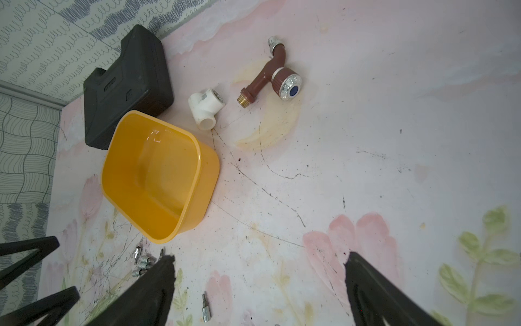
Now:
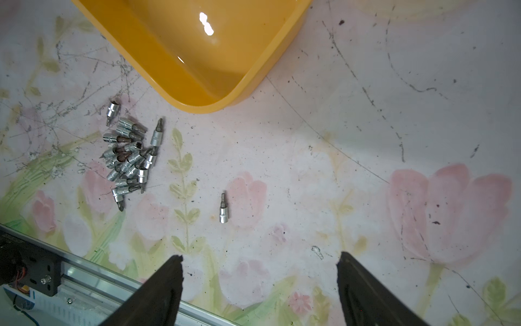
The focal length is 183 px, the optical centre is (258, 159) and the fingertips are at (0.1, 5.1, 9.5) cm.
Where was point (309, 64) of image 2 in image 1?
[231, 186]
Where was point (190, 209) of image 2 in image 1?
[186, 316]
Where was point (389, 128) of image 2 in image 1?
[286, 207]
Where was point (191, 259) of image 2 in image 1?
out of view
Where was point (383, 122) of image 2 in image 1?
[281, 205]
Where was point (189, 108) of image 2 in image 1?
[160, 241]
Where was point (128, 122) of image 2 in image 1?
[145, 258]
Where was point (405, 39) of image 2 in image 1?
[272, 155]
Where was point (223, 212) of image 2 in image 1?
[204, 312]
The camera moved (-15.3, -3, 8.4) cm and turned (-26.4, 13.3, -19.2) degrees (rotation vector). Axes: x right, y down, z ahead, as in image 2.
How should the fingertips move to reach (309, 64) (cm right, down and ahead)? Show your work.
Match in image 1: (231, 186)
Lens distortion: small
With the camera's turn undone = (231, 186) rotated by (26.4, -13.3, 19.2) degrees = (189, 80)
Parallax in x = 189 - 309 = -120 px
Pixels from centre = 189 - 258 = -69 px
Depth = (focal length · move right - pixels from centre · move ahead) / parallax = (183 · (-15.3) - (-69) · 8.4) / (-120) = (-2799.9 - (-579.6)) / (-120) = -2220.3 / (-120) = 18.5 cm
Right of the camera ≈ 5.2 cm
Down from the camera ≈ -9.0 cm
From the fingertips = (right, down, depth) - fingertips = (5.2, -9.0, 18.5) - (0.1, 5.1, 9.5) = (5.1, -14.1, 9.0) cm
Between the fingers? no
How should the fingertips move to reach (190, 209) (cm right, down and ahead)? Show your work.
Match in image 1: (186, 316)
Lens distortion: small
With the camera's turn undone = (186, 316) rotated by (26.4, -13.3, 19.2) degrees = (121, 184)
Parallax in x = 121 - 190 = -69 px
Pixels from centre = 121 - 258 = -137 px
Depth = (focal length · move right - pixels from centre · move ahead) / parallax = (183 · (-15.3) - (-137) · 8.4) / (-69) = (-2799.9 - (-1150.8)) / (-69) = -1649.1 / (-69) = 23.9 cm
Right of the camera ≈ -8.9 cm
Down from the camera ≈ 6.1 cm
From the fingertips = (right, down, depth) - fingertips = (-8.9, 6.1, 23.9) - (0.1, 5.1, 9.5) = (-9.0, 1.0, 14.4) cm
Between the fingers? no
